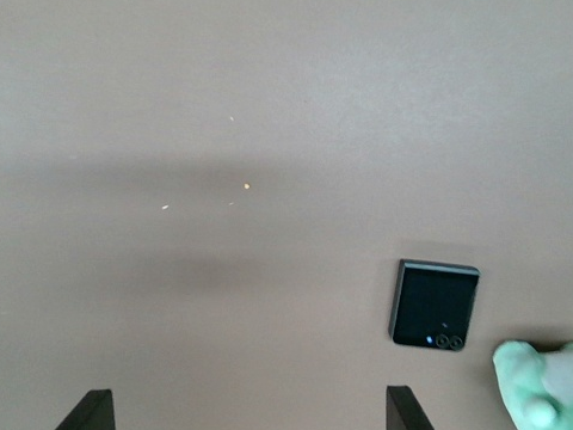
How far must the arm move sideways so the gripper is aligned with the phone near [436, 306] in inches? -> 6.3 in right
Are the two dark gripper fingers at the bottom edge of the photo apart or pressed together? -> The two gripper fingers are apart.
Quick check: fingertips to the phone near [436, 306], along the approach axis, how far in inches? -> 10.5 in
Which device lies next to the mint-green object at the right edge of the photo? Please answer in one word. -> Phone
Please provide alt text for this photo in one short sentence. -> A small black flip phone and a partly visible mint-green object rest on a plain grey surface, with two dark gripper fingers at the bottom edge.
